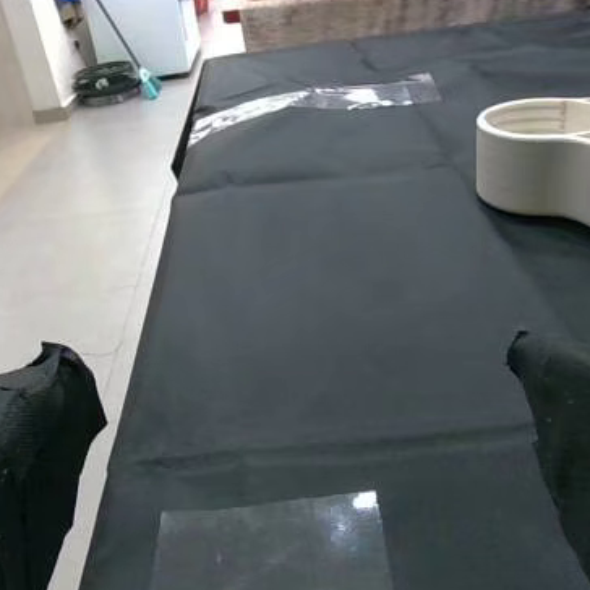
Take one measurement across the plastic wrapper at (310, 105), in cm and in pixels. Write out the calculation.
Real size ≈ 18.2 cm
Endpoints: (194, 126), (434, 83)
Apparent size = sqrt((434 - 194)^2 + (126 - 83)^2) = 244 px
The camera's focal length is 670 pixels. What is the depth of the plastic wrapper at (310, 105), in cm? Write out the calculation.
Distance from the camera = focal length * real size / apparent size = 670 * 18.2 / 244 = 50.0 cm
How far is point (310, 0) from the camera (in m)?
1.049
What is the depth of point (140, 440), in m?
0.209
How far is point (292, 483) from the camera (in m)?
0.187
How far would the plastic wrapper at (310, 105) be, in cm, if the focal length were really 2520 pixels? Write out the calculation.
Distance from the camera = focal length * real size / apparent size = 2520 * 18.2 / 244 = 188.0 cm
